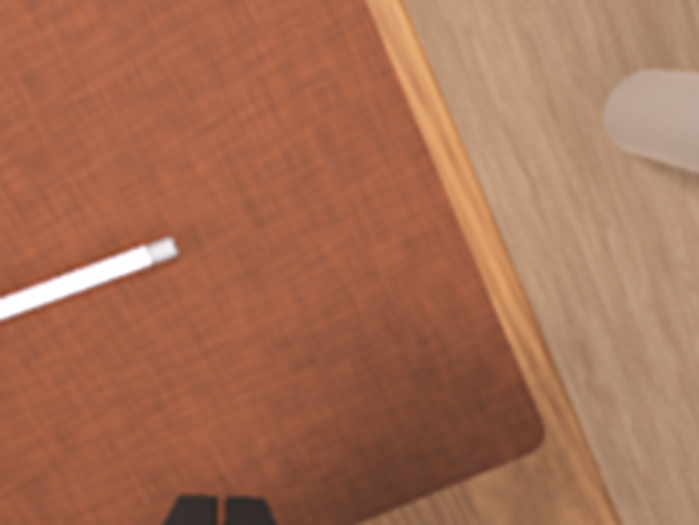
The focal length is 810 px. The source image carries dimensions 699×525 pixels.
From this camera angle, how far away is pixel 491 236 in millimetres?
346

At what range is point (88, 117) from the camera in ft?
1.014

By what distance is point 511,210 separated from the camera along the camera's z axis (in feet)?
3.292

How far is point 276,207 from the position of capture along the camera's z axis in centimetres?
32.9

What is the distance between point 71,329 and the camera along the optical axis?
330mm

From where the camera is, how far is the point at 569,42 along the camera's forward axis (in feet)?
3.152

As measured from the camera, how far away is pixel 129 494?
35.5cm

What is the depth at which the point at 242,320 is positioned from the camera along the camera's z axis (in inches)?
13.37
